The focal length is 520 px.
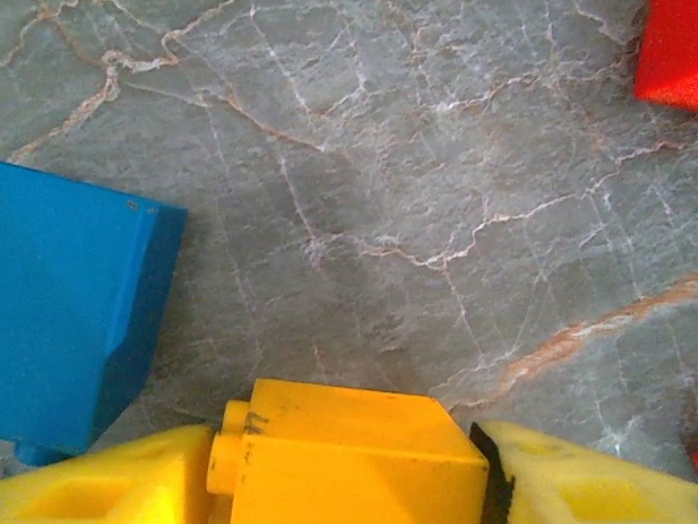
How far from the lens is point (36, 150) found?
99 mm

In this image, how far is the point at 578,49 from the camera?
110 millimetres

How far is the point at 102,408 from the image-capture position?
77 mm

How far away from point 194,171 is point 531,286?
0.075 meters

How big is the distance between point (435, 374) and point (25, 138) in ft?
0.315

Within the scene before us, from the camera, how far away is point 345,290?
108 mm

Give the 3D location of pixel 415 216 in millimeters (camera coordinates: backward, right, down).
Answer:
(-108, 14, -9)

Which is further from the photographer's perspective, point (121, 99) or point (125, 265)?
point (121, 99)

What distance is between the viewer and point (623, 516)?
0.071 m

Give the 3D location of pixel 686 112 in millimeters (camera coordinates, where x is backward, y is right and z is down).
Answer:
(-113, 73, -32)

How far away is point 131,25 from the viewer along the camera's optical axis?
100mm

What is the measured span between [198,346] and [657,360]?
100 millimetres

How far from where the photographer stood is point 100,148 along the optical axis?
10.1 centimetres

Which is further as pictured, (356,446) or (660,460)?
(660,460)

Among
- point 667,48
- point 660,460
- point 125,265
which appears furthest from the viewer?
point 660,460

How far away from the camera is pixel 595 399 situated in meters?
0.115

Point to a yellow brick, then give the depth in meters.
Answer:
(339, 446), 0.077 meters

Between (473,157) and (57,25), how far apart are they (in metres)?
0.087
